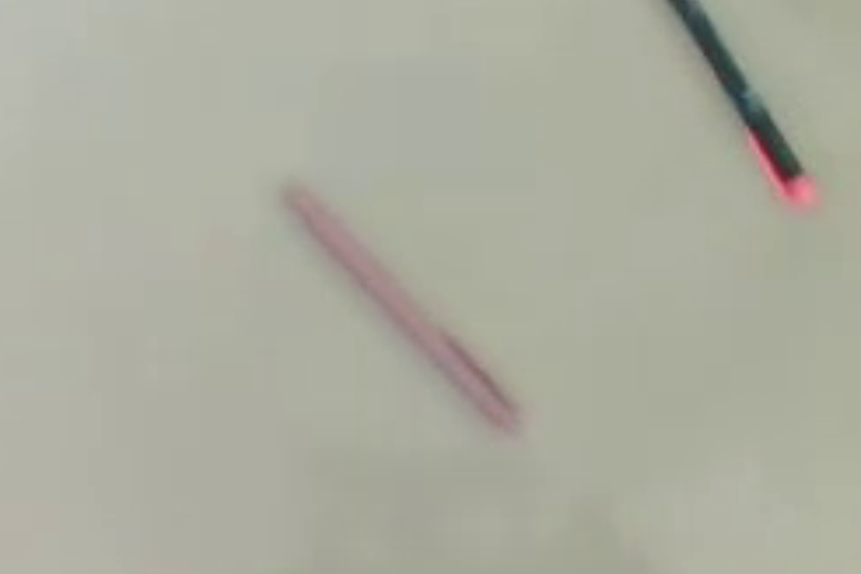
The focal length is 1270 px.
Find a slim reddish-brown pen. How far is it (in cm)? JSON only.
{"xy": [320, 222], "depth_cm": 53.5}
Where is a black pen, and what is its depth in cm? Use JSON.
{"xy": [771, 152], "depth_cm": 54.1}
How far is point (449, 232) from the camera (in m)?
0.538
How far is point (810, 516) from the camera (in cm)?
51.3
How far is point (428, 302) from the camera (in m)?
0.531
